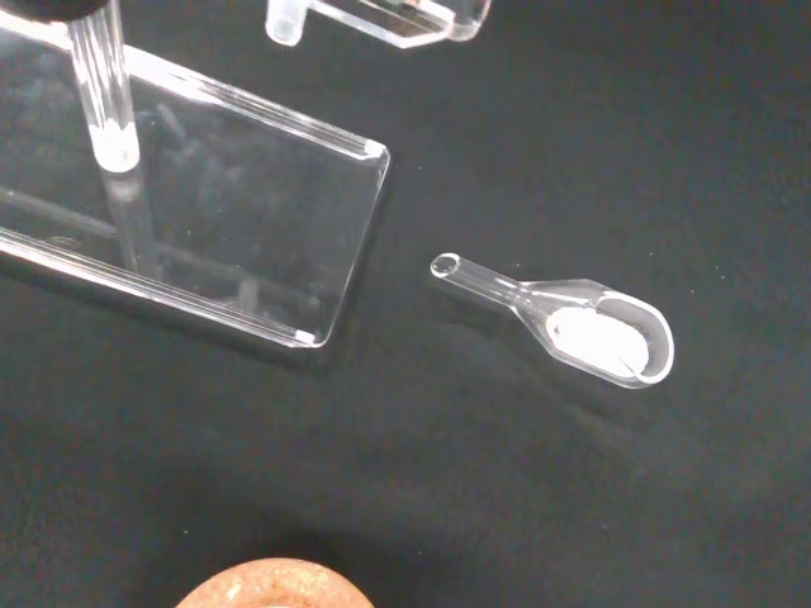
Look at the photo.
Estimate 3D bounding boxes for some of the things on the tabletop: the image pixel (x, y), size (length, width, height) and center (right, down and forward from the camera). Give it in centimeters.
- glass scoop with powder: [625, 341]; [10.3, 3.2, 2.7]; [6.2, 0.3, 31.5] cm

